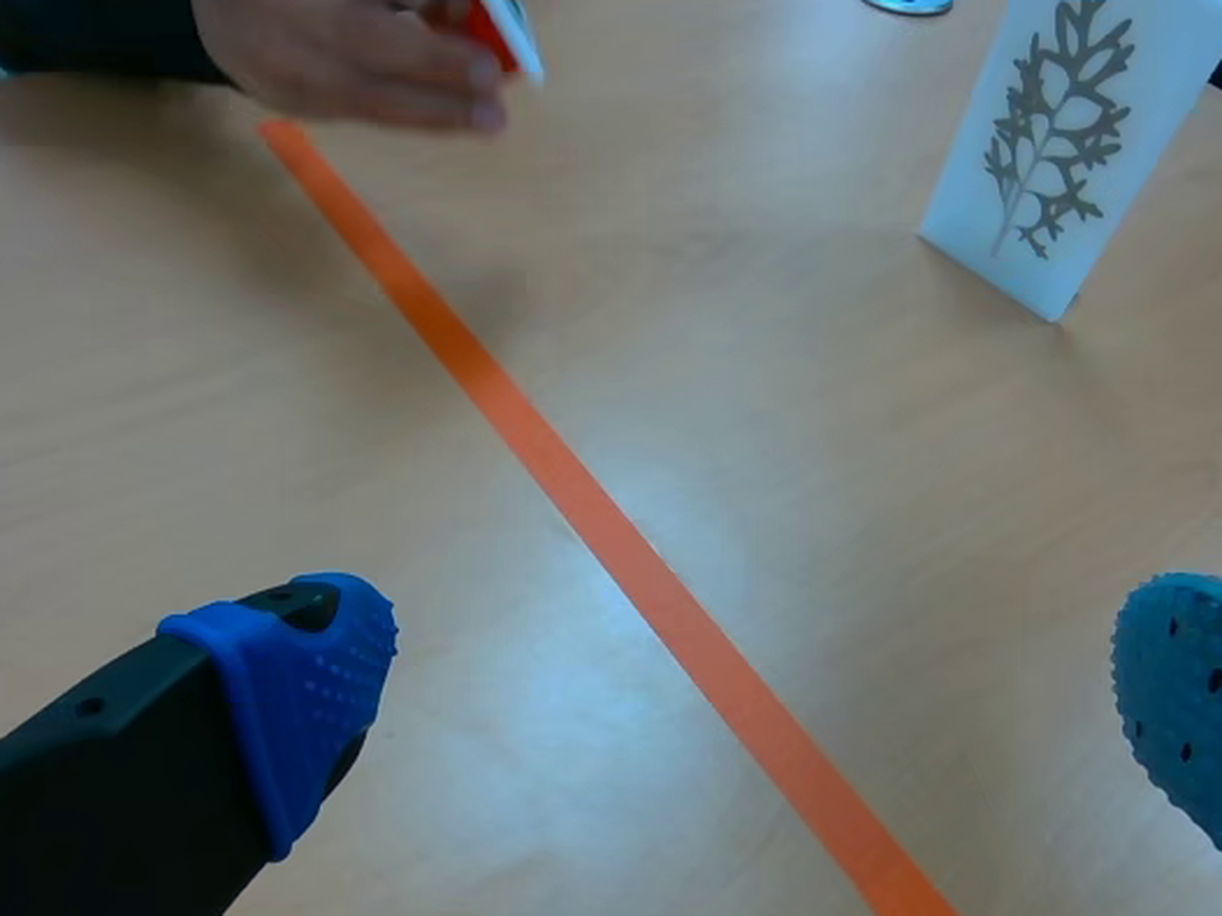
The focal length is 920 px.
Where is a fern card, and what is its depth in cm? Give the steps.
Location: (1088, 84)
Endpoints: (989, 61), (1155, 163)
Span in pixels = sqrt((1155 - 989)^2 + (163 - 61)^2) = 195 px
Real span: about 8.4 cm
Depth = focal length * real span / span in pixels = 920 * 8.4 / 195 = 39.6 cm
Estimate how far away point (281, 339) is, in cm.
35.5
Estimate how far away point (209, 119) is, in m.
0.43
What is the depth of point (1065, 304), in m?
0.41
